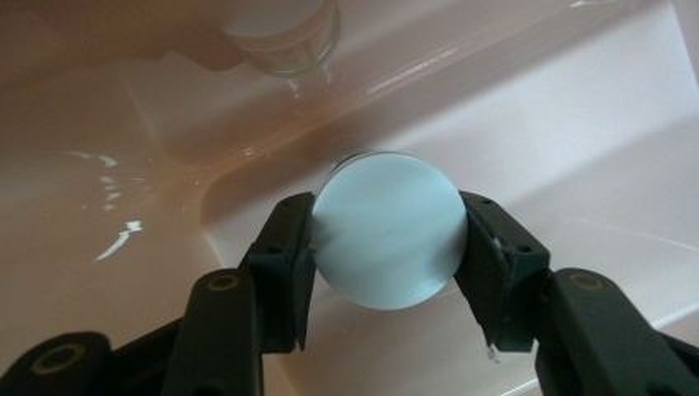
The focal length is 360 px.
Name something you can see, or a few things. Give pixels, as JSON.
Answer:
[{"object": "clear glass jar", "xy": [284, 32]}]

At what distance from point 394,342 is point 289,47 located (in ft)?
0.42

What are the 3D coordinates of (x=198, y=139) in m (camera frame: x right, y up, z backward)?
(-0.058, 0.023, -0.137)

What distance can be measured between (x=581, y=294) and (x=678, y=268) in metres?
0.14

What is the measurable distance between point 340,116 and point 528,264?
0.09 meters

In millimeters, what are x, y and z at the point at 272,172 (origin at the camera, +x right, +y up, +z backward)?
(-30, 10, -141)

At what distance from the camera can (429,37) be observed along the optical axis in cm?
13.6

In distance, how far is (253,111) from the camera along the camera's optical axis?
0.14m

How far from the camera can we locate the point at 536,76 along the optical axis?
141 millimetres

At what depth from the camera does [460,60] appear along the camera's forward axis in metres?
0.14

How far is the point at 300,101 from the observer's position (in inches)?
5.41

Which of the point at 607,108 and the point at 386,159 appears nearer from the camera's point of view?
the point at 386,159

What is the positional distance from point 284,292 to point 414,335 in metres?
0.10

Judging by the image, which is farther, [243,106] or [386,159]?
[243,106]

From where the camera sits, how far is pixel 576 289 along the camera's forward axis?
0.216ft

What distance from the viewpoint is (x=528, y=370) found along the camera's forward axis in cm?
16.2

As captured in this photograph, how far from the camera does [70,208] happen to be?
0.14m
